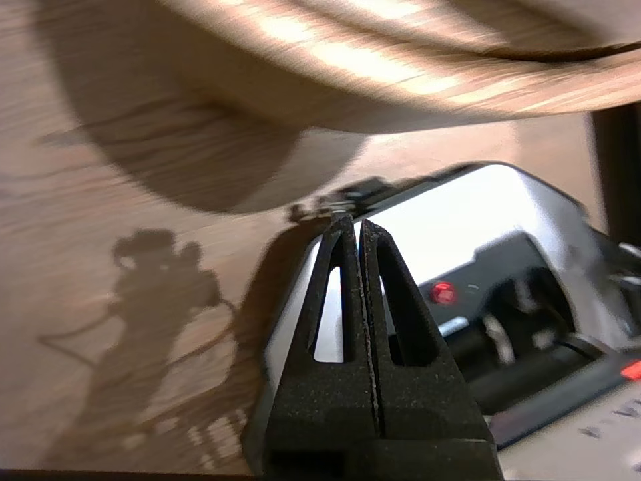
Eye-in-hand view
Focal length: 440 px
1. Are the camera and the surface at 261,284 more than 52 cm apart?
yes
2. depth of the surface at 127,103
~63.0 cm
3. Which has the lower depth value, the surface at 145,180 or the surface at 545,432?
the surface at 545,432
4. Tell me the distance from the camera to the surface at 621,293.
~59.5 cm
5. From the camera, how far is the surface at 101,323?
~69.1 cm
